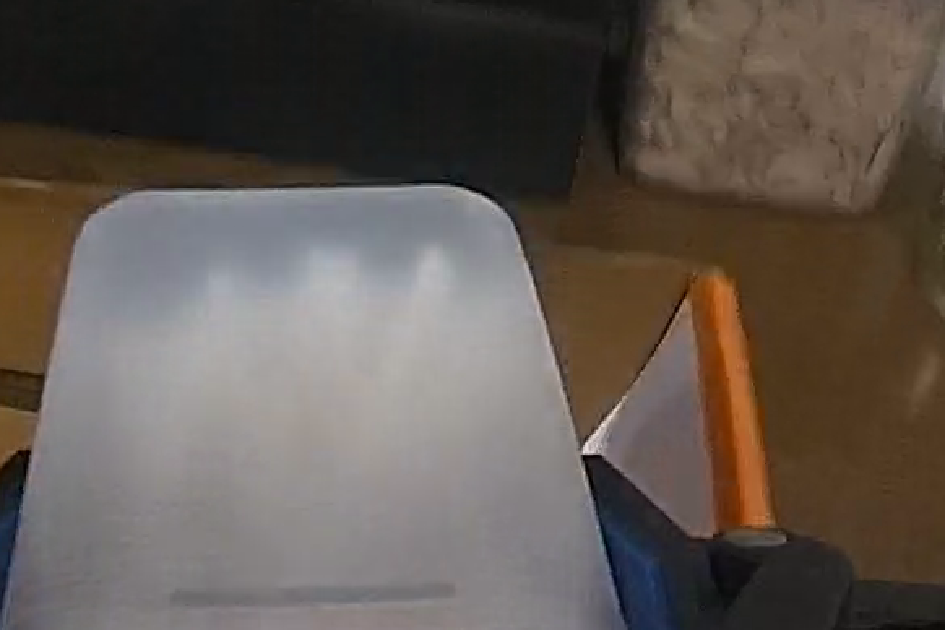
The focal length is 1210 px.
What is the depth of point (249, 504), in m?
0.104
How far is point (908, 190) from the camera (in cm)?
39.7
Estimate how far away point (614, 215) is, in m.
0.394
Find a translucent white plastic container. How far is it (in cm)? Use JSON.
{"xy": [312, 483], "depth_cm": 10.6}
